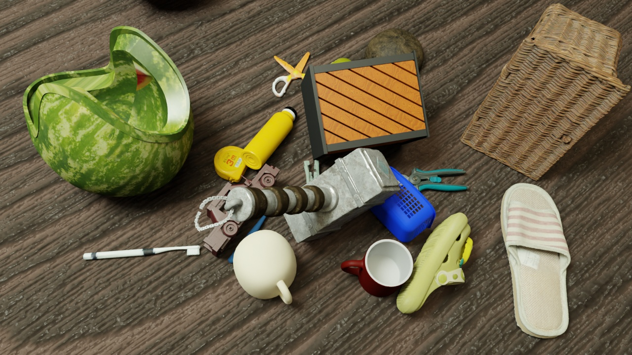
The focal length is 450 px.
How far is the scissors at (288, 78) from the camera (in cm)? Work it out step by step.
Edge pixels: (277, 56), (277, 97)
Real size across the view ≈ 8.1 cm
Size in pixels = 97 − 56 = 41 px
Distance = focal length × real size / size in pixels = 450 × 8.1 / 41 = 88.9 cm
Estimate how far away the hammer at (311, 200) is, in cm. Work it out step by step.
Edge pixels: (228, 219), (390, 168)
Real size across the view ≈ 22.9 cm
Size in pixels = √((390 − 228)² + (219 − 168)²) = 170 px
Distance = focal length × real size / size in pixels = 450 × 22.9 / 170 = 60.6 cm
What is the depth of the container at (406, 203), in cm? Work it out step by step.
Edge pixels: (390, 168), (435, 214)
Real size across the view ≈ 10.7 cm
Size in pixels = √((435 − 390)² + (214 − 168)²) = 64 px
Distance = focal length × real size / size in pixels = 450 × 10.7 / 64 = 75.2 cm
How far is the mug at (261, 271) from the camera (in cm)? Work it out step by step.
Edge pixels: (264, 229), (264, 299)
Real size across the view ≈ 10.7 cm
Size in pixels = 299 − 229 = 70 px
Distance = focal length × real size / size in pixels = 450 × 10.7 / 70 = 68.8 cm
